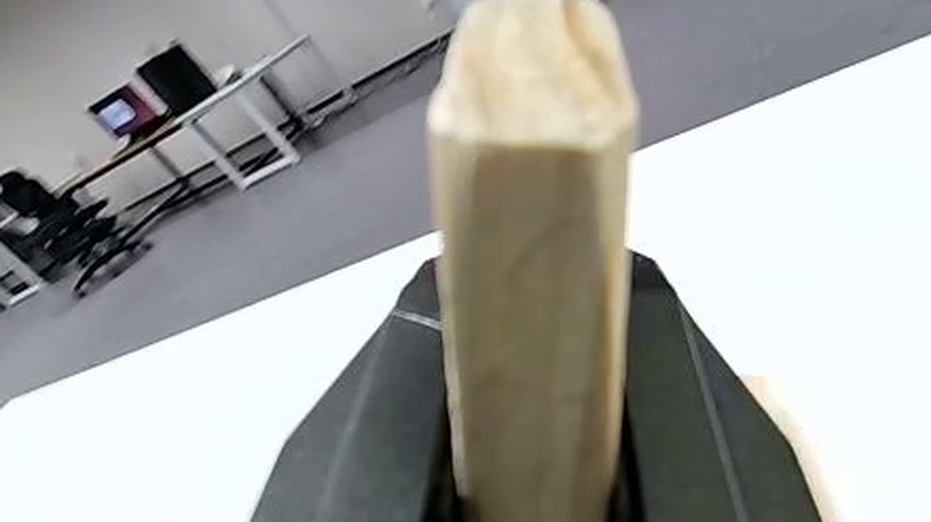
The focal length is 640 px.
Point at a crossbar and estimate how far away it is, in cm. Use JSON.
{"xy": [530, 303], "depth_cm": 5.3}
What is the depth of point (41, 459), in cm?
56.2
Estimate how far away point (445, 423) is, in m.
0.06
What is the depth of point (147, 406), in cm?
53.6
